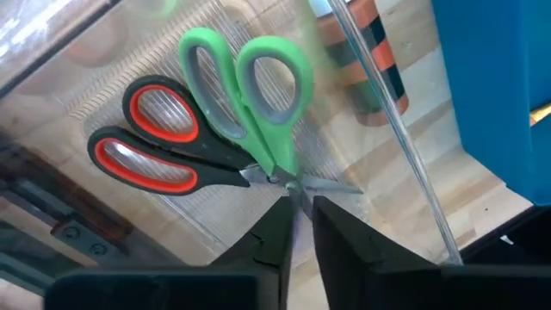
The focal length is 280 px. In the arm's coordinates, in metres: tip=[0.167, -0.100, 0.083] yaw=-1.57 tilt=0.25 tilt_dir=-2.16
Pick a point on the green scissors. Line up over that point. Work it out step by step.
Green scissors: at (263, 136)
Where the gripper would land: (272, 140)
Gap right in the image ≈ -0.005 m
Gap up in the image ≈ 0.001 m
Image right, in the arm's axes = (cos(yaw), sin(yaw)) = (cos(-1.57), sin(-1.57)) = (0.001, -1.000)
Image up, in the arm's axes = (-sin(yaw), cos(yaw)) = (1.000, 0.001)
Move = gap right × image right + gap up × image up = -0.005 × (0.001, -1.000) + 0.001 × (1.000, 0.001) = (0.001, 0.005) m
Goal = tip + move = (0.167, -0.100) + (0.001, 0.005) = (0.168, -0.095) m
Length of the move = √(0.001² + 0.005²) = 0.005 m
Already lined up (within 0.02 m)? 0.005 < 0.02, so yes
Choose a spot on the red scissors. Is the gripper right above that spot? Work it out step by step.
Red scissors: at (186, 160)
Where the gripper would land: (272, 140)
Gap right in the image ≈ -0.053 m
Gap up in the image ≈ -0.017 m
Image right, in the arm's axes = (cos(yaw), sin(yaw)) = (cos(-1.57), sin(-1.57)) = (0.001, -1.000)
Image up, in the arm's axes = (-sin(yaw), cos(yaw)) = (1.000, 0.001)
Move = gap right × image right + gap up × image up = -0.053 × (0.001, -1.000) + (-0.017) × (1.000, 0.001) = (-0.017, 0.053) m
Goal = tip + move = (0.167, -0.100) + (-0.017, 0.053) = (0.150, -0.047) m
Length of the move = √((-0.017)² + 0.053²) = 0.056 m
Lined up (within 0.02 m)? 0.056 ≥ 0.02, so no
